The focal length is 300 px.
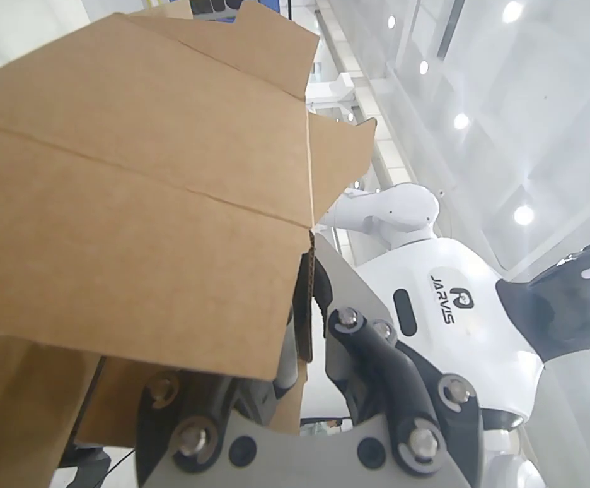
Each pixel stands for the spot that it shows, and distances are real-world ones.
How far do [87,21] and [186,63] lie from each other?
0.57 meters

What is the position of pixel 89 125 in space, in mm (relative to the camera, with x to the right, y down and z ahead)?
(-49, -28, 71)

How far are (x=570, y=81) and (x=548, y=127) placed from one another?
1.923ft

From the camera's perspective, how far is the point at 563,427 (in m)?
3.56

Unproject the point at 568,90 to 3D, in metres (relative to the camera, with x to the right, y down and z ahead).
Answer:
(3.455, -1.939, 3.425)

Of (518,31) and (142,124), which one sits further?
(518,31)

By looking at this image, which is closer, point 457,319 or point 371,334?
point 371,334

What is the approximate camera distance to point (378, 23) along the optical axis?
6028mm

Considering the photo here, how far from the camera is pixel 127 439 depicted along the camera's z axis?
0.09 meters

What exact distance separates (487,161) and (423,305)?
5.29 meters

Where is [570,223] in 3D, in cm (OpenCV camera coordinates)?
(356.9, -25.9, 359.7)

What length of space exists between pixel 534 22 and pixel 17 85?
18.301ft

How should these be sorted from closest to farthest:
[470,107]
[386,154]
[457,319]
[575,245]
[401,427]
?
[401,427]
[457,319]
[575,245]
[470,107]
[386,154]

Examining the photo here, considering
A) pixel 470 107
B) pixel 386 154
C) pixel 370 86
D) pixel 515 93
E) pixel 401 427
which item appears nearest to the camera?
pixel 401 427

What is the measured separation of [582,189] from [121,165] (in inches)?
199.48

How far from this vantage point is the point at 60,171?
2.50 inches

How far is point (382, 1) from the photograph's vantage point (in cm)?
571.2

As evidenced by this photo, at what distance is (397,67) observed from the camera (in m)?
5.93

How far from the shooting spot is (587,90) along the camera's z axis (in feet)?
10.63

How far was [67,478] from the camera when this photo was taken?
0.62 m

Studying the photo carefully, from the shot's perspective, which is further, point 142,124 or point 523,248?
point 523,248

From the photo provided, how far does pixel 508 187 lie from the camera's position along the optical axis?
14.245 feet

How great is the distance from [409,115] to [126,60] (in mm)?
6632
